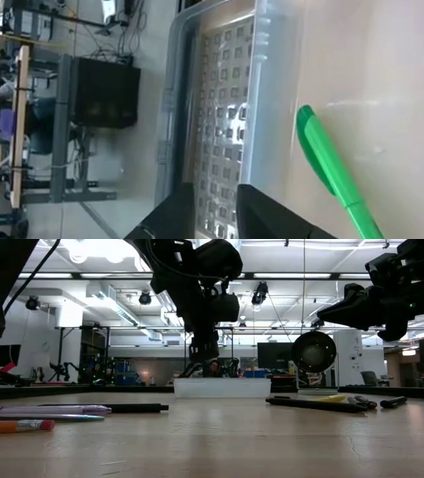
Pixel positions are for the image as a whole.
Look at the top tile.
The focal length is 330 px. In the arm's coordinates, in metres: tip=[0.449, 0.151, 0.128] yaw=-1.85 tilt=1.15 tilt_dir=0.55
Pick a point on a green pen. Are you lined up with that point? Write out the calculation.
Green pen: at (336, 183)
Spot straight below the gripper: (397, 213)
Gap right in the picture ≈ -0.025 m
Gap up in the picture ≈ 0.018 m
Picture right, in the arm's axes = (cos(yaw), sin(yaw)) = (cos(-1.85), sin(-1.85)) = (-0.276, -0.961)
Picture up, in the arm's axes = (-sin(yaw), cos(yaw)) = (0.961, -0.276)
Move = gap right * picture right + gap up * picture up = -0.025 * (-0.276, -0.961) + 0.018 * (0.961, -0.276) = (0.024, 0.019) m
Target = tip + move = (0.449, 0.151) + (0.024, 0.019) = (0.473, 0.170) m
Length of the move = sqrt(0.024^2 + 0.019^2) = 0.031 m
Lined up (within 0.02 m)? 0.031 >= 0.02, so no
